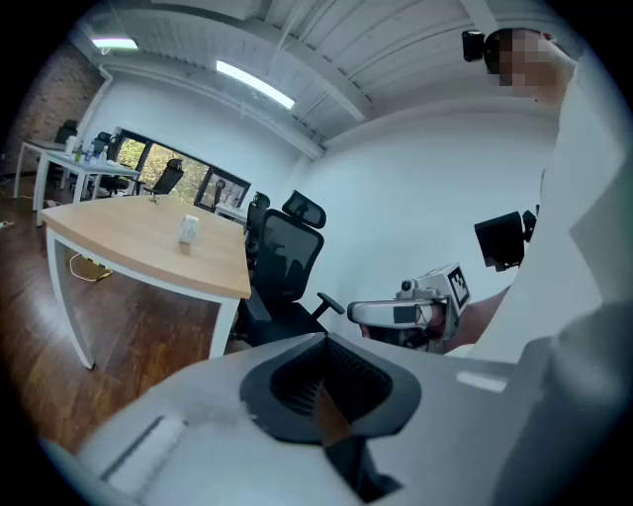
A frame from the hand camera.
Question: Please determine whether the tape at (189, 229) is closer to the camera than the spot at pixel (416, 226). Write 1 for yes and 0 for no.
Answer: 1

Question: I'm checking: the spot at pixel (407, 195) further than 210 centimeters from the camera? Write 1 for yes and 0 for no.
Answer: 0

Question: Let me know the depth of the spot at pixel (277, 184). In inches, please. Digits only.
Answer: 115.4

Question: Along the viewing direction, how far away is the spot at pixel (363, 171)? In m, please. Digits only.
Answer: 1.395

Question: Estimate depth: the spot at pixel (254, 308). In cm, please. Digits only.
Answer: 53.4

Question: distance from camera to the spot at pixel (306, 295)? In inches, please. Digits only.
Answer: 57.1

